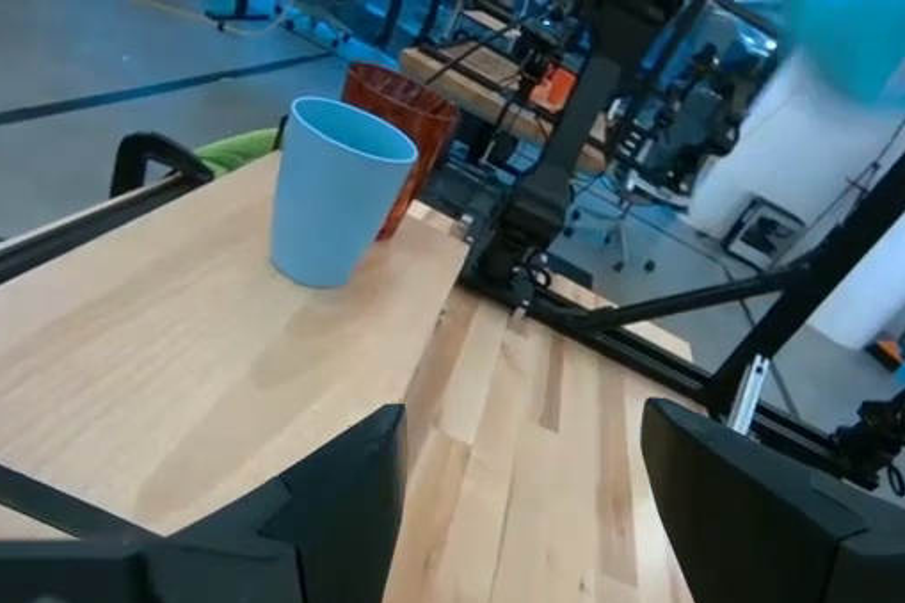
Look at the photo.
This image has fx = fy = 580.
Say whether the blue cup near [347, 152] is left of the gripper.
=> Yes.
wrist cam says up or down from the tool axis for the blue cup near [347, 152]? Use a full sentence.
=> Judging by the wrist camera, the tool tip reaches alignment with the blue cup near [347, 152] by moving up.
What forward distance along the gripper's axis separates the fingertips from the blue cup near [347, 152]? Use a full sentence.
=> The forward distance from the fingertips along the gripper's pointing direction to the blue cup near [347, 152] is 23.9 centimeters.
